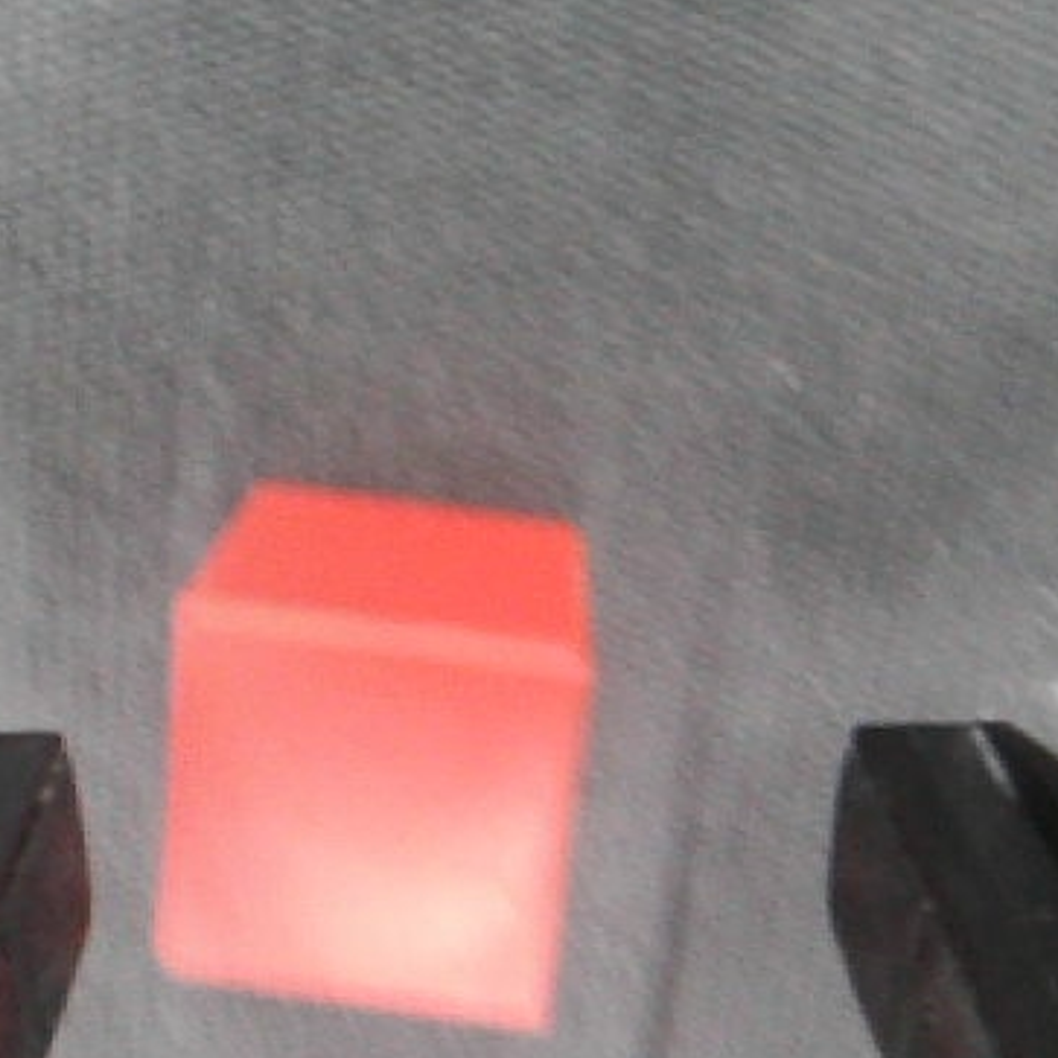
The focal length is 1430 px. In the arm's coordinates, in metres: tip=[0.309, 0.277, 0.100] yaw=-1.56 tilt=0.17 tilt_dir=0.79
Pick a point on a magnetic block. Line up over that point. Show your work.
Magnetic block: at (386, 663)
Where the gripper would land: (442, 788)
Offset right in the image: about -0.004 m
Offset up in the image: about 0.013 m
Image right, in the arm's axes = (cos(yaw), sin(yaw)) = (cos(-1.56), sin(-1.56)) = (0.011, -1.000)
Image up, in the arm's axes = (-sin(yaw), cos(yaw)) = (1.000, 0.011)
Move = offset right * image right + offset up * image up = -0.004 * (0.011, -1.000) + 0.013 * (1.000, 0.011) = (0.013, 0.004) m
Target = tip + move = (0.309, 0.277) + (0.013, 0.004) = (0.322, 0.281) m
Length of the move = sqrt(0.013^2 + 0.004^2) = 0.014 m
Lined up before moving (within 0.02 m)? 0.014 < 0.02, so yes
